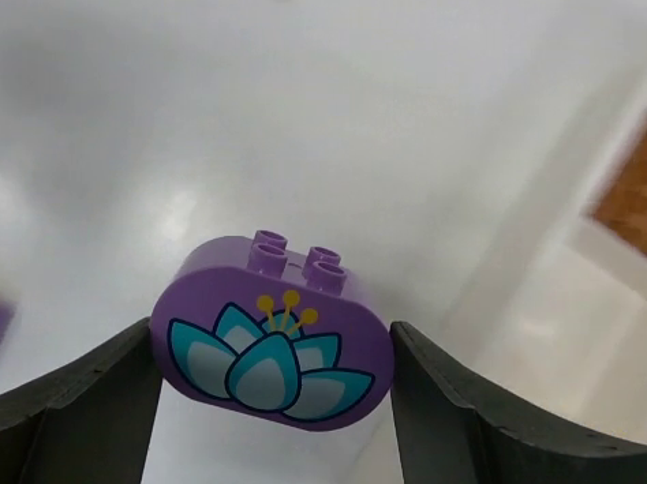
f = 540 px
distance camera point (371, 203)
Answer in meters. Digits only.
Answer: 0.265
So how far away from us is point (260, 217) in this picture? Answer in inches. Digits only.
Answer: 10.1
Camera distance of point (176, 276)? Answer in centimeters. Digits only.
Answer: 12.9
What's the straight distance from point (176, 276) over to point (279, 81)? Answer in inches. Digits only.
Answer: 6.2
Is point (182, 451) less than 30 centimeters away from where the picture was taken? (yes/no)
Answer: Yes.
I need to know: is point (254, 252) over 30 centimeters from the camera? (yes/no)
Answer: No.
